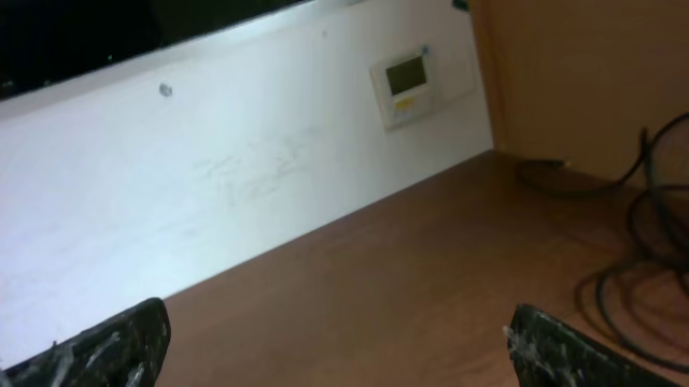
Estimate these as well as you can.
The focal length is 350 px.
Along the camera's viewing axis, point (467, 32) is 691 mm out.
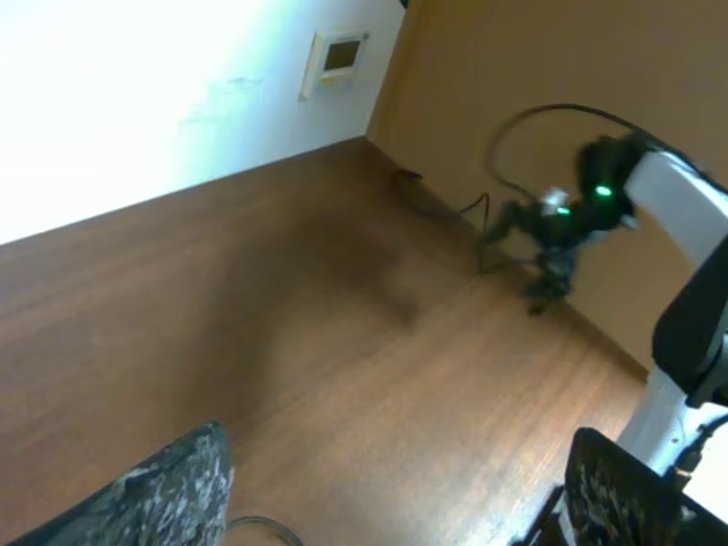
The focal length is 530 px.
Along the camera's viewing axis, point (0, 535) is 521 mm out.
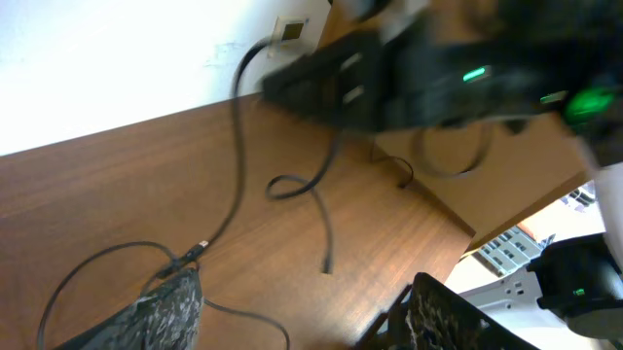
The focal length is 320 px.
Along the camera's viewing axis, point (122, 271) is 560 mm out.
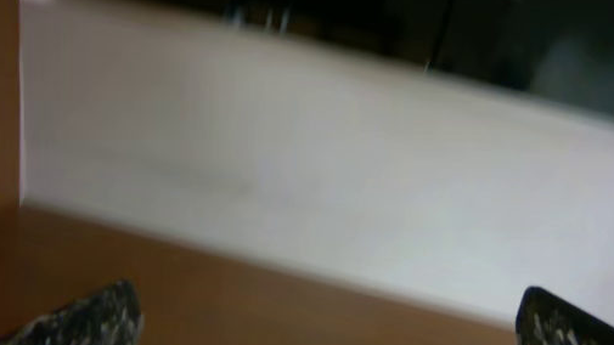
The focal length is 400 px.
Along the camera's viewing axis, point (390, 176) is 661 mm out.
